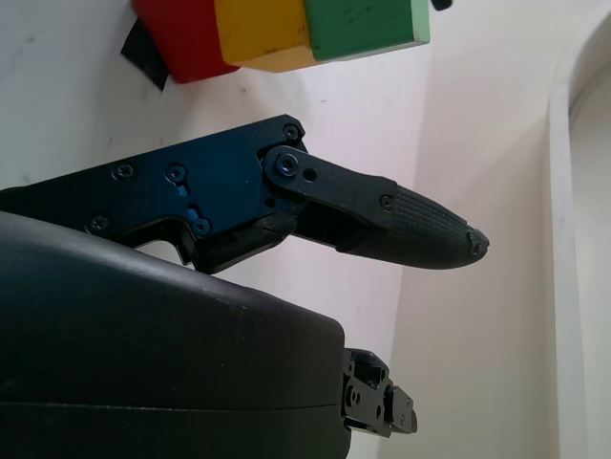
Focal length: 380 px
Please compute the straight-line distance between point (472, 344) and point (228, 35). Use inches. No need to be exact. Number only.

22

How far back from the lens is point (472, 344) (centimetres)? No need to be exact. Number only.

57

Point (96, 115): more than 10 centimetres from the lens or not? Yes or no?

Yes

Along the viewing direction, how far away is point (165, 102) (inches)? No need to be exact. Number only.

9

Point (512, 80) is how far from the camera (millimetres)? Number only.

704

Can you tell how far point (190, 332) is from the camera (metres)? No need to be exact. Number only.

0.06

